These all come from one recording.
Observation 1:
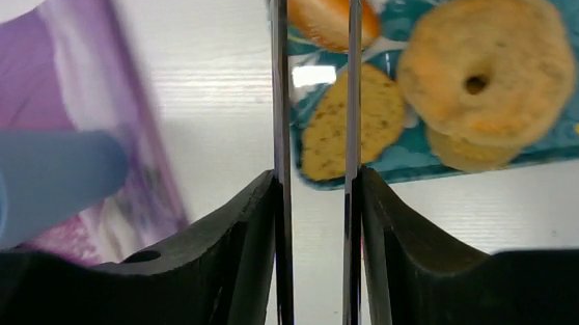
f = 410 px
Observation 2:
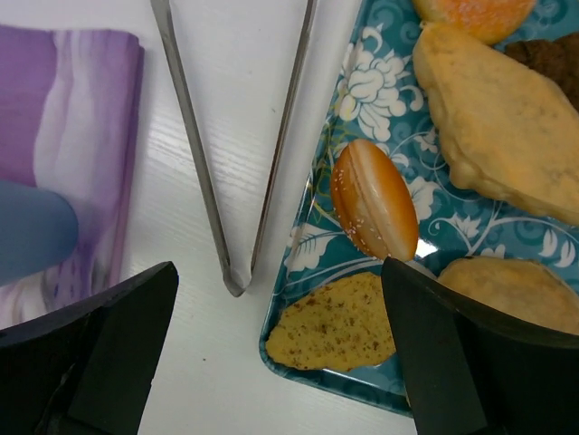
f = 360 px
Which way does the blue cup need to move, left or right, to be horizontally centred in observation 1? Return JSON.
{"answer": "right"}
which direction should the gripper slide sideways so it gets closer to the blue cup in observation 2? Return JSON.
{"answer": "left"}
